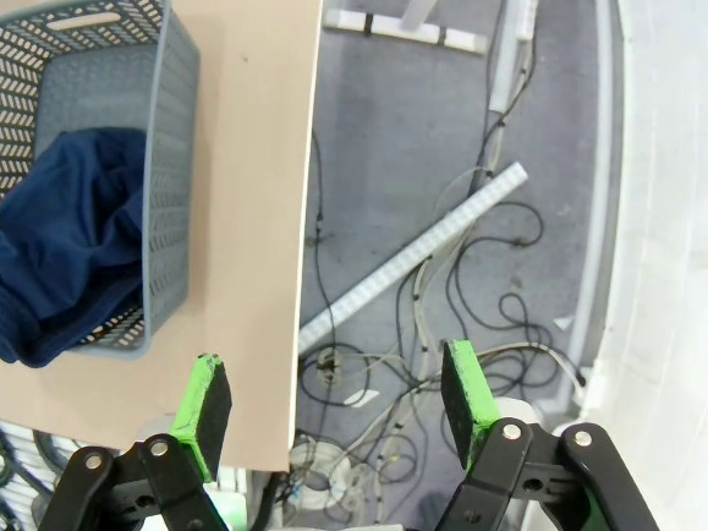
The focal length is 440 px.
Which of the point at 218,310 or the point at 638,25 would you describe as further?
the point at 638,25

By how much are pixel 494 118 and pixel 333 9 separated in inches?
23.93

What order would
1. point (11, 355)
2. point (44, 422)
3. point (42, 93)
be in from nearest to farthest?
point (11, 355) → point (42, 93) → point (44, 422)

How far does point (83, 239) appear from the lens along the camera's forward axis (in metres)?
0.327

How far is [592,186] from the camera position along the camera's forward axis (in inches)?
53.91

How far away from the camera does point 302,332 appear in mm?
1397

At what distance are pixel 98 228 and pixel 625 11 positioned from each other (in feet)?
5.505

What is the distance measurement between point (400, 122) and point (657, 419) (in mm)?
1178

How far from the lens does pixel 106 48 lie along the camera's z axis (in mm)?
395

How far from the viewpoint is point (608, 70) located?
4.194 feet

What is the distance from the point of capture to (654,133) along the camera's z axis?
1.121 m

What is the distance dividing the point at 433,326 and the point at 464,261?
0.230 meters

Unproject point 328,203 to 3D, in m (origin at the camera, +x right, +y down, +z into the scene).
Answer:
(-0.077, -0.186, 1.344)

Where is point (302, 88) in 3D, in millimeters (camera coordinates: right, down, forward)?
(-51, -176, 422)

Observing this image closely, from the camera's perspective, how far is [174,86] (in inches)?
13.33

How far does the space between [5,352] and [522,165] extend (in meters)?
1.408

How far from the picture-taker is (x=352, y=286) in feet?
4.565

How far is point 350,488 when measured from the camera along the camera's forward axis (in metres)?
1.498

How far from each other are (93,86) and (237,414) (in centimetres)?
39.8

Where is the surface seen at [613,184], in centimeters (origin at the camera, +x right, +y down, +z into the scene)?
(88.1, -27.7, 133.2)

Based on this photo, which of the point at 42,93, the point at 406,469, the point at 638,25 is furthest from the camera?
the point at 406,469

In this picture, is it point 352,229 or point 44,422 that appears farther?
point 352,229

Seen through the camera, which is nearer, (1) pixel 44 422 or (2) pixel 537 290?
(1) pixel 44 422
